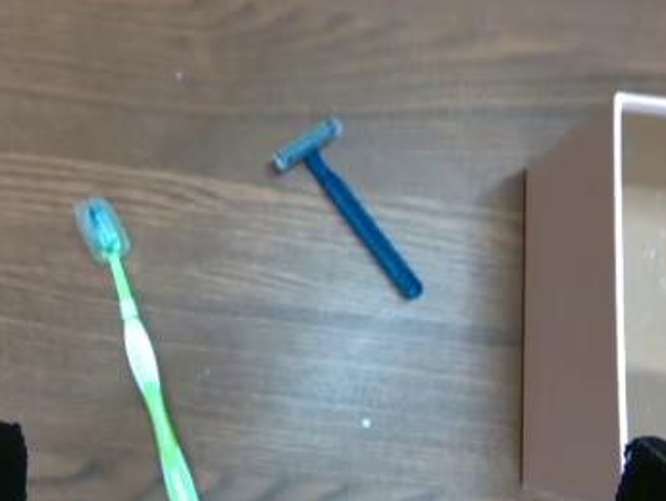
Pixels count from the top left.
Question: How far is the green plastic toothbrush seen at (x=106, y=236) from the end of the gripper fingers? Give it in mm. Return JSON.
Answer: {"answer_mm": 263}

